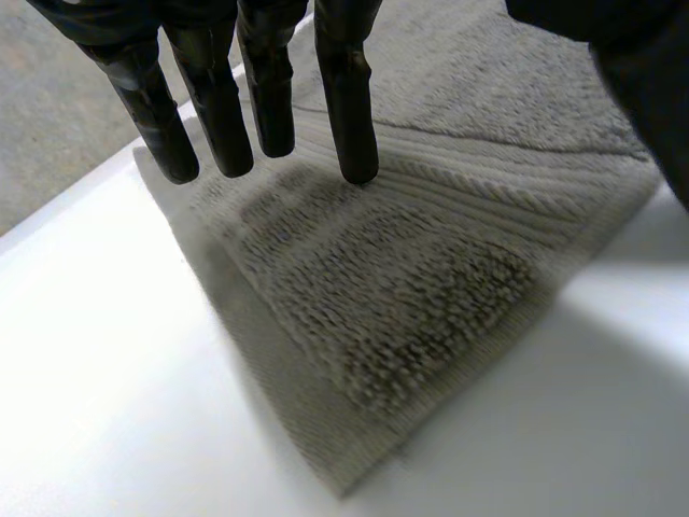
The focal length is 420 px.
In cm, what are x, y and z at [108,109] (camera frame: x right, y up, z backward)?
(-31.4, 20.2, -55.4)

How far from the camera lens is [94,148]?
22.16 inches

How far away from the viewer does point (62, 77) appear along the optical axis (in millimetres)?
520

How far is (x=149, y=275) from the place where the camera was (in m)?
0.190

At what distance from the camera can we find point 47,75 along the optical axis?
513 millimetres

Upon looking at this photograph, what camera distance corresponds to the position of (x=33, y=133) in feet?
1.731

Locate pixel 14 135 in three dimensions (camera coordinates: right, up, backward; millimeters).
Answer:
(-410, 157, -519)

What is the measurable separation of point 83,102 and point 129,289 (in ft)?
1.553

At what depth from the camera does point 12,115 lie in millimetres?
512

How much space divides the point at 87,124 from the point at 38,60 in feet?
0.271

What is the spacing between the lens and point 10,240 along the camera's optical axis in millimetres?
516

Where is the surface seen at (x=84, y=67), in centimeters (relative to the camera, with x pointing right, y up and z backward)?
(-32.8, 24.5, -52.7)

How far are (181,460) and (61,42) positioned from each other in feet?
1.947

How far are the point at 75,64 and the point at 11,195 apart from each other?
188 mm

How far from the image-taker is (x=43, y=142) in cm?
53.5

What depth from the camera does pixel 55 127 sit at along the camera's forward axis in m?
0.535
